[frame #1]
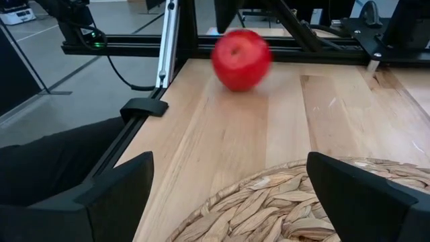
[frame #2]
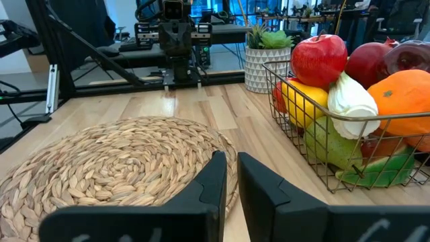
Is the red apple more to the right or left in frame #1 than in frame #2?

left

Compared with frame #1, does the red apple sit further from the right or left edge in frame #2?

left

